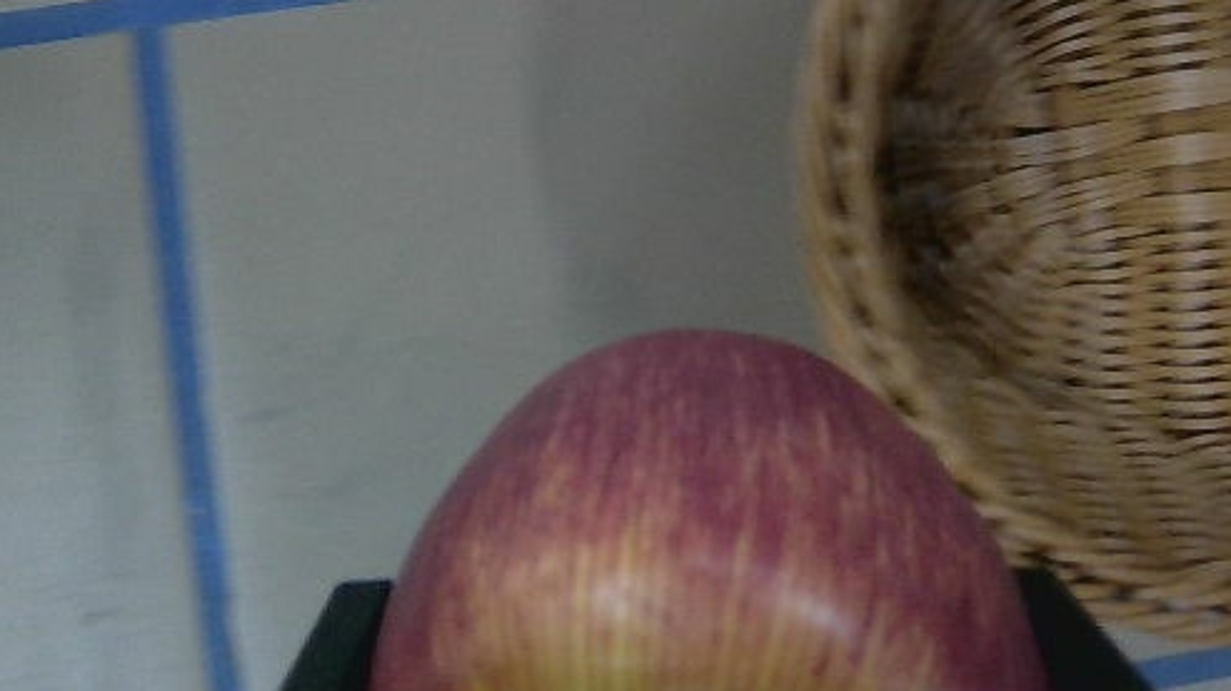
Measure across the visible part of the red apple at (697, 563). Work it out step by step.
Real size ≈ 6.7 cm
Endpoints: (405, 563), (1002, 563)
Apparent size = 1002 - 405 = 597 px
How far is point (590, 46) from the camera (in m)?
0.33
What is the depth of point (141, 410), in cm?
32.8
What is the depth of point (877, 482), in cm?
12.8
